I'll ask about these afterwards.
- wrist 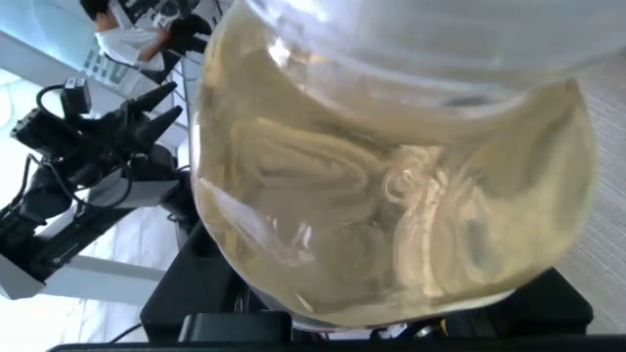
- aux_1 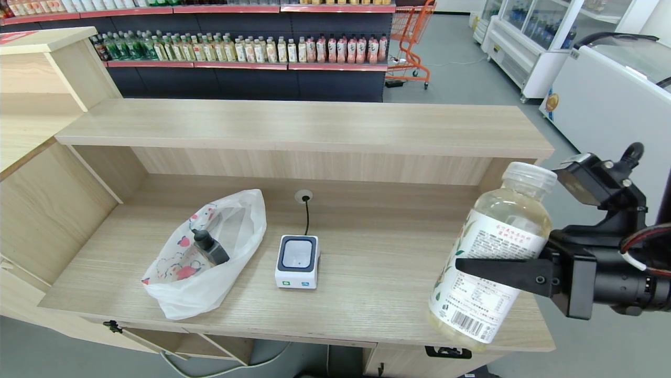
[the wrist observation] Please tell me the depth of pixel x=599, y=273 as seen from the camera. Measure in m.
I'd say 0.33 m.

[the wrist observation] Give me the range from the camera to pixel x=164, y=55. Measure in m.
Around 1.83 m.

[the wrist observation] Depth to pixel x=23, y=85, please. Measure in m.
Roughly 1.45 m.

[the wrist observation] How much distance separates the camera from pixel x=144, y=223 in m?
2.22 m from the camera.

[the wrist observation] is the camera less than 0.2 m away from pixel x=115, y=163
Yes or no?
No

